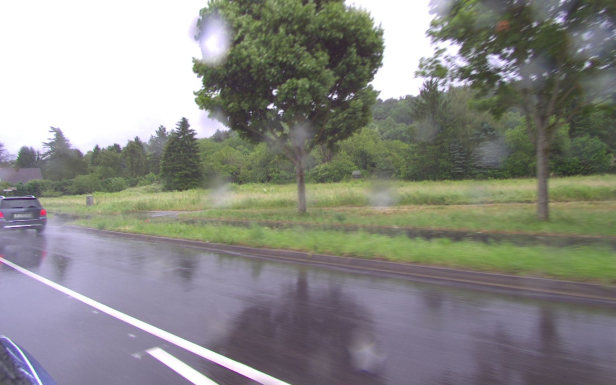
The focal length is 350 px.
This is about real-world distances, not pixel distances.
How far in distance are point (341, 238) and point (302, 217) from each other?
24.9 ft

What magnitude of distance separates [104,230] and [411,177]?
169ft

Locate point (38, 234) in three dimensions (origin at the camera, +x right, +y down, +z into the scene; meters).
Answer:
(-10.46, 1.60, 13.36)

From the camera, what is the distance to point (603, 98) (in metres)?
10.2

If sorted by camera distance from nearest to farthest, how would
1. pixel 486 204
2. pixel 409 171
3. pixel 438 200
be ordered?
1. pixel 486 204
2. pixel 438 200
3. pixel 409 171

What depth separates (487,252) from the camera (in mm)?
6607

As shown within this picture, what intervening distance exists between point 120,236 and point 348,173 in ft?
199

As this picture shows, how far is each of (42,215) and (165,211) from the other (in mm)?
11329

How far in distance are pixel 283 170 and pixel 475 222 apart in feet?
194

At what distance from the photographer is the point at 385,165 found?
215 ft

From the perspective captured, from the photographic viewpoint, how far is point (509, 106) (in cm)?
1416

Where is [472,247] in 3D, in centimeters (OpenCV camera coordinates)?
(333, 107, 707)

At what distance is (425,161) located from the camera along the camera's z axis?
184 feet

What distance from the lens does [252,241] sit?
907cm

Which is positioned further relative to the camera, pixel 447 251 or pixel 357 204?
pixel 357 204

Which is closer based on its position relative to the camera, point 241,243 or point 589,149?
point 241,243

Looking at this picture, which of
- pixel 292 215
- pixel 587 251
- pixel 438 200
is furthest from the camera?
pixel 438 200

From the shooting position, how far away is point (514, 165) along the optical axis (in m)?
51.7

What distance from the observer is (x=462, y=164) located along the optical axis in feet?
182

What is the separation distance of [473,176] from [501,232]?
165ft

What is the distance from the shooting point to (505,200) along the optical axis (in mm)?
20358

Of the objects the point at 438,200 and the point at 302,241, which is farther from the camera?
the point at 438,200

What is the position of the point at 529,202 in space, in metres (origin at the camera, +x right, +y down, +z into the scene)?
(12.65, 0.52, 19.92)
